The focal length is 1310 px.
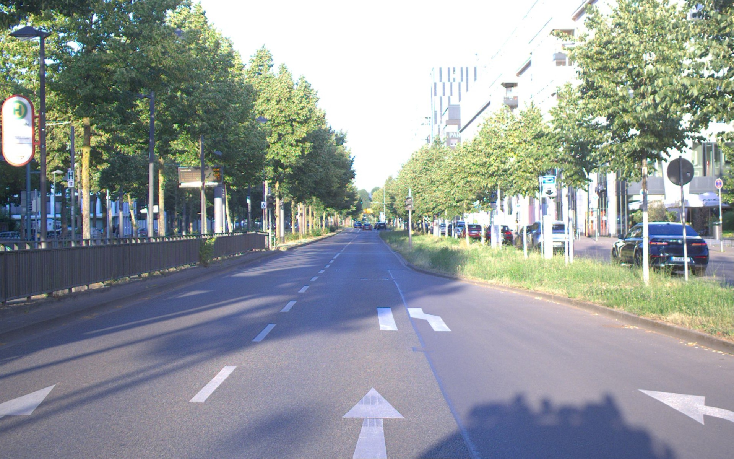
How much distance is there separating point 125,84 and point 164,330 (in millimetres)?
9066

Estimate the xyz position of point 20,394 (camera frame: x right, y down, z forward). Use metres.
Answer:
(-3.12, 1.53, 11.88)

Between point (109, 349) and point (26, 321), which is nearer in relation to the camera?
point (109, 349)

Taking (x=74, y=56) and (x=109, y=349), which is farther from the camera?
(x=74, y=56)

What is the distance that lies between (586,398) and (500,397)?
2.60 ft

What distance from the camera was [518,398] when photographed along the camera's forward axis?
1201 centimetres

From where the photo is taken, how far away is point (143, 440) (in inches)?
371

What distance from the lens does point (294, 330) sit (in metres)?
19.4

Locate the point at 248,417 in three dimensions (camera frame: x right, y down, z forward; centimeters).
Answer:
(-94, 156, 1067)

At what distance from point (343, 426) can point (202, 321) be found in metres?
11.0

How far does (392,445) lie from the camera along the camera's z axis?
368 inches

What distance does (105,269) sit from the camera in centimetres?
2532

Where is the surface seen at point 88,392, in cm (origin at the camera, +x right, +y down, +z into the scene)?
(-255, 154, 1210)

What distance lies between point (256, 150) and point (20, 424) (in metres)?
46.3

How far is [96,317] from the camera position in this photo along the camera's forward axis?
69.0 ft

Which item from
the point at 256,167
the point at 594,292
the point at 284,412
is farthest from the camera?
the point at 256,167

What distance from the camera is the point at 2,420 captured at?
34.0 ft

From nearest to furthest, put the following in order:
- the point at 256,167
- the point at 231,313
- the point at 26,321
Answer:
the point at 26,321 < the point at 231,313 < the point at 256,167

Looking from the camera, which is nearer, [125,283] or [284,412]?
[284,412]

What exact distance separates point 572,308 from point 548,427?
14.8 meters

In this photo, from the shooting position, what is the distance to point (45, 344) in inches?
664

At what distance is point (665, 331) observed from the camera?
19.7 m

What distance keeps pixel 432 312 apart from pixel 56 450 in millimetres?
15036
